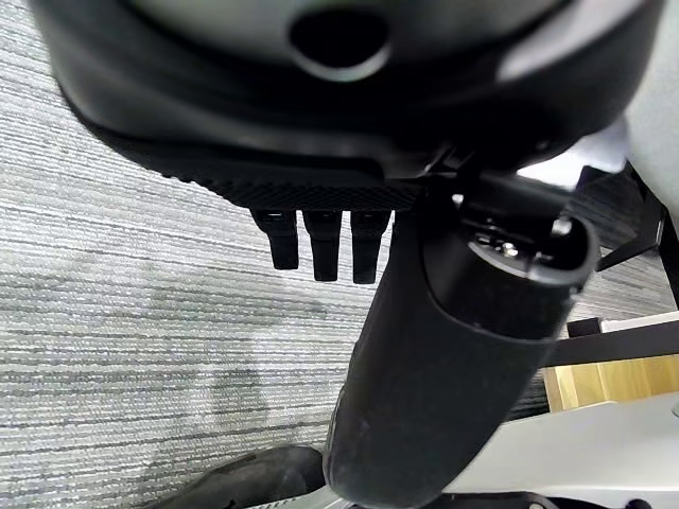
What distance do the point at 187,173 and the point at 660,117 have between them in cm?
66.1

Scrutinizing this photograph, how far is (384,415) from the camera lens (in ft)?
0.277

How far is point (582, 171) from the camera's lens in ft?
0.209

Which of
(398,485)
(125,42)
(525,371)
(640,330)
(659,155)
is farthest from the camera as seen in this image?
(659,155)

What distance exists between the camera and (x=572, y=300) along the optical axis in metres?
0.061

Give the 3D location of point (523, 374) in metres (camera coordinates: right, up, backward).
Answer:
(0.036, -0.023, -0.070)

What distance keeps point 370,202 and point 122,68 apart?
0.050m

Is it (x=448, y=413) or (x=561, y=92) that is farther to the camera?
(x=448, y=413)

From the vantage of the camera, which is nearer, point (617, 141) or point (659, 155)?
point (617, 141)

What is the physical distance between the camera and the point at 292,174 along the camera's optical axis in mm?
63

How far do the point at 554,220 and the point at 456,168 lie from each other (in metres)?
0.021

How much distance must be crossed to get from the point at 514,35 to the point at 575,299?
4.7 centimetres

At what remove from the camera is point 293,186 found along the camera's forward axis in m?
0.070

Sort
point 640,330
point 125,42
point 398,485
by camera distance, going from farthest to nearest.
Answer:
point 640,330, point 398,485, point 125,42

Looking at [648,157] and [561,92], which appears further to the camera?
[648,157]

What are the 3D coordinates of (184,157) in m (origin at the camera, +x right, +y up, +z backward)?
(-0.031, 0.020, -0.058)

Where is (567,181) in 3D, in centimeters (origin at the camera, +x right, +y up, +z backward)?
(3.8, 1.6, -5.8)

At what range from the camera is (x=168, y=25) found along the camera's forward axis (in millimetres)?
40

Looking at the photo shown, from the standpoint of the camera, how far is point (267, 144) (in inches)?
2.16

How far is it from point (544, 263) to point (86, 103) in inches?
3.20

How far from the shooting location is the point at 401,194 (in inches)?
2.85

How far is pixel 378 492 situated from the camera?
3.93 inches
